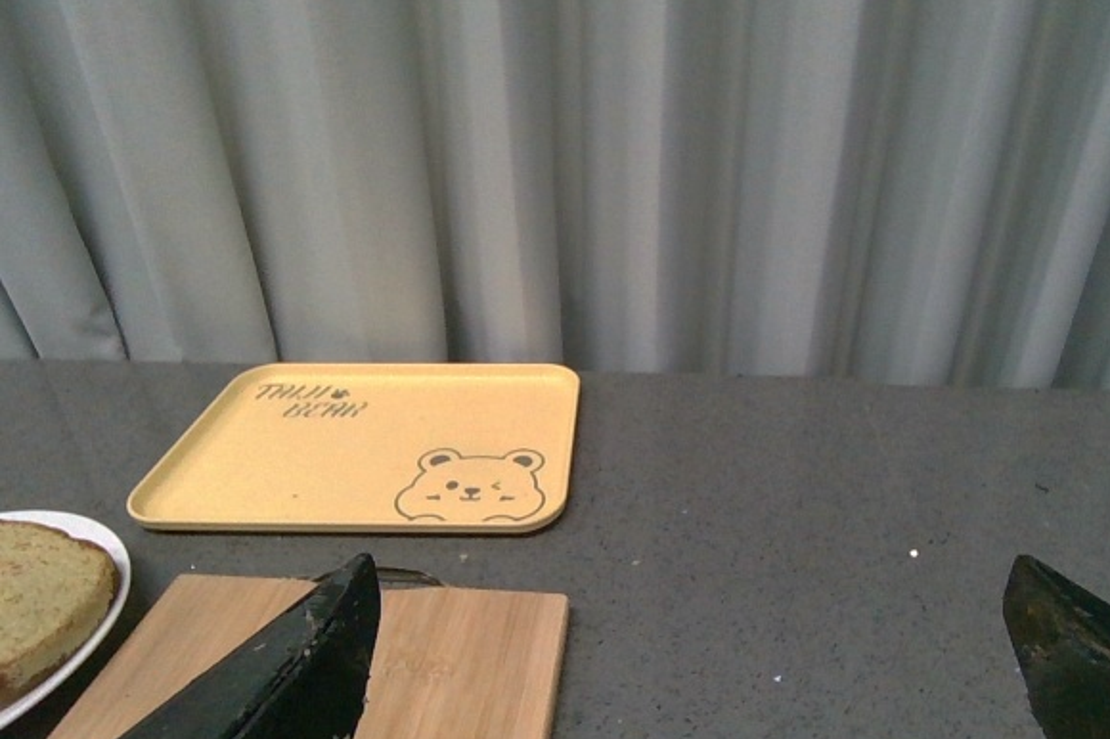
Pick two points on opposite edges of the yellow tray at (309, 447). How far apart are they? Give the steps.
True size: about 31.6 cm
Edge pixels: (171, 447), (571, 447)
Size in pixels = 571 - 171 = 400 px
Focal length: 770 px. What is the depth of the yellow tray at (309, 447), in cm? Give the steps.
Distance from the camera = focal length * true size / size in pixels = 770 * 31.6 / 400 = 60.8 cm
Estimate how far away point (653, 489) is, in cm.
56.8
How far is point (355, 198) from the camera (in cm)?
63.9
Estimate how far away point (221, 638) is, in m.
0.43
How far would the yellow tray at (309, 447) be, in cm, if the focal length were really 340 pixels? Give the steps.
Distance from the camera = focal length * true size / size in pixels = 340 * 31.6 / 400 = 26.9 cm
